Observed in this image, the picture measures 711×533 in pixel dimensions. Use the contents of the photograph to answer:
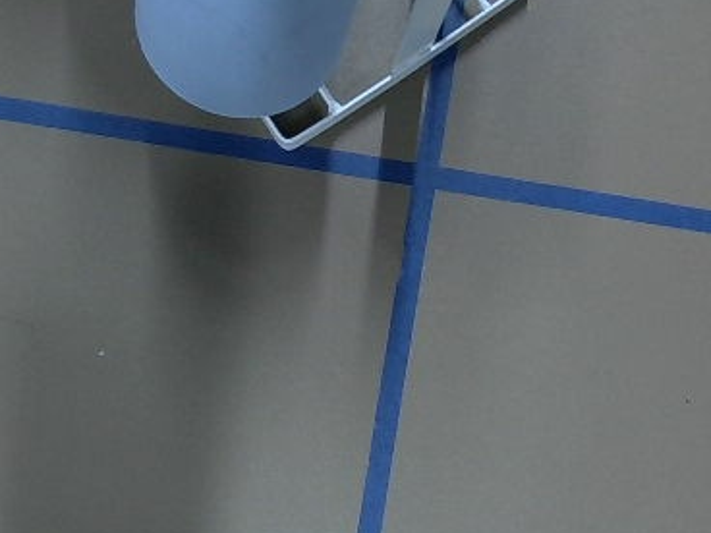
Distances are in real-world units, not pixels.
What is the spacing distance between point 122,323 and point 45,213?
0.058m

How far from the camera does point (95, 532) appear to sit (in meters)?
0.368

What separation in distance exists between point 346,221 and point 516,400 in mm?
106

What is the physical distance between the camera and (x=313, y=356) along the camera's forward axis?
1.245 ft

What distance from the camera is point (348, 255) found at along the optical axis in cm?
38.4

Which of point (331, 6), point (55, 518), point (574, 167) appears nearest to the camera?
point (331, 6)

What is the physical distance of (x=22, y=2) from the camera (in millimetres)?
385

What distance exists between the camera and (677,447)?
15.14 inches

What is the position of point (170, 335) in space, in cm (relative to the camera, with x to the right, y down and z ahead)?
(-7.9, 2.9, 37.7)

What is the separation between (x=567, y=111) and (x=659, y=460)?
0.509 ft

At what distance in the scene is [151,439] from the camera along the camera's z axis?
37.3cm

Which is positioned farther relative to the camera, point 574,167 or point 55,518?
point 574,167

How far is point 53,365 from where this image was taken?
0.373m

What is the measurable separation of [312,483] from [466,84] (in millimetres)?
185

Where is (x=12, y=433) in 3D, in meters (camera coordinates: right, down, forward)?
(-0.146, 0.071, 0.369)

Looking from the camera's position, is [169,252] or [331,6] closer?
[331,6]

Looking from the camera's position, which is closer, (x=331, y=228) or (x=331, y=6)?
(x=331, y=6)

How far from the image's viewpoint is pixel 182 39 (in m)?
0.281

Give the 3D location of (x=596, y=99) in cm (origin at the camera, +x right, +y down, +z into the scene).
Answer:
(10.4, -7.2, 39.5)

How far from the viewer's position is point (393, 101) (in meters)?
0.390

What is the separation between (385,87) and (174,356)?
0.146 metres

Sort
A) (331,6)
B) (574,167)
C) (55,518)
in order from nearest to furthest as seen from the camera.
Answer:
(331,6), (55,518), (574,167)

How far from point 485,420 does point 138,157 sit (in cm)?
18.7
